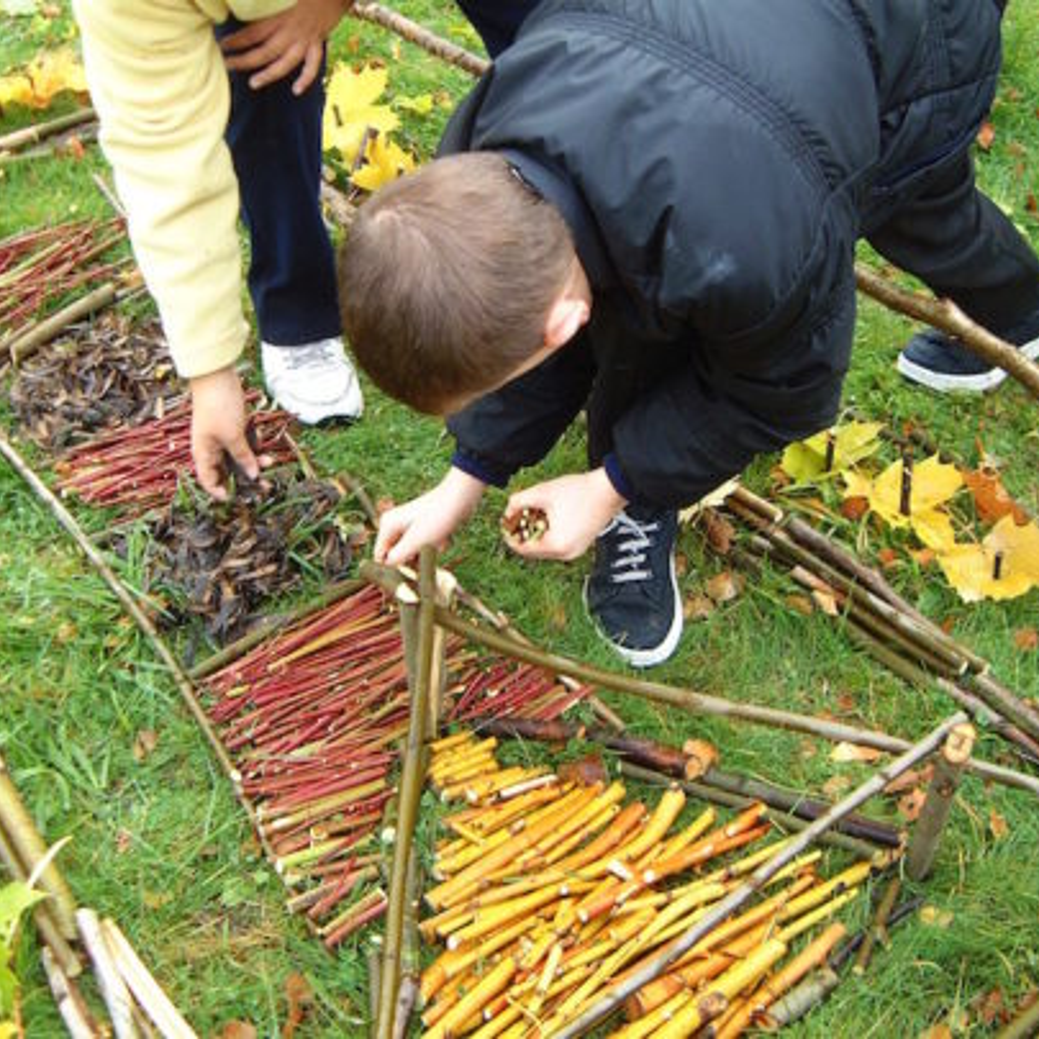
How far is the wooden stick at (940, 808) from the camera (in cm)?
206.6
